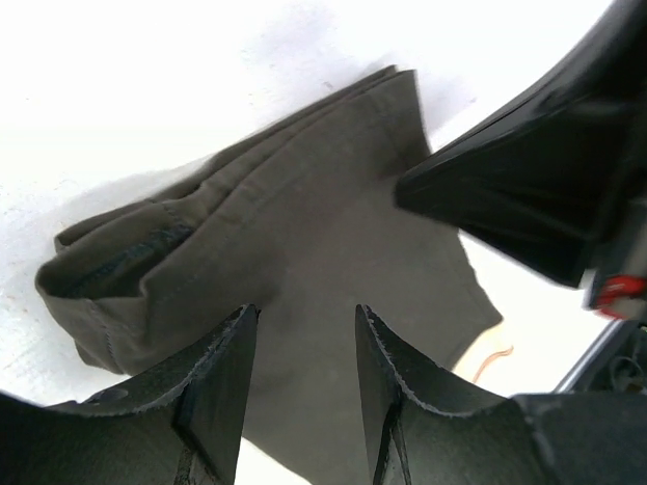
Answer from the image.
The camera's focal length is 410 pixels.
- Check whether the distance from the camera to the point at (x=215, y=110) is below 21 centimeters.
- yes
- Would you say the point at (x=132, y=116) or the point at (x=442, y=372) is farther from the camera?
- Given the point at (x=132, y=116) and the point at (x=442, y=372), the farther one from the lens is the point at (x=132, y=116).
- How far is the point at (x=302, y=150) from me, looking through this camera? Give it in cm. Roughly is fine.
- The z-distance from the camera to the point at (x=302, y=150) is 18 centimeters.
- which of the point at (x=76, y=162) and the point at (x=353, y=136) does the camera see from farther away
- Of the point at (x=76, y=162) and the point at (x=353, y=136), the one with the larger depth is the point at (x=353, y=136).
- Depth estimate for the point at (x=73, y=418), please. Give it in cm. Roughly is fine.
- Along the camera's viewing axis, the point at (x=73, y=418) is 4 centimeters out.
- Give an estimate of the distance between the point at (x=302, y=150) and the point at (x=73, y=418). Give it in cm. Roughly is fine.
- The distance separating the point at (x=302, y=150) and the point at (x=73, y=418) is roughly 15 centimeters.
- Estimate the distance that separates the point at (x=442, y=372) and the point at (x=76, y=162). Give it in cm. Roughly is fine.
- Taking depth into account, the point at (x=442, y=372) and the point at (x=76, y=162) are 14 centimeters apart.
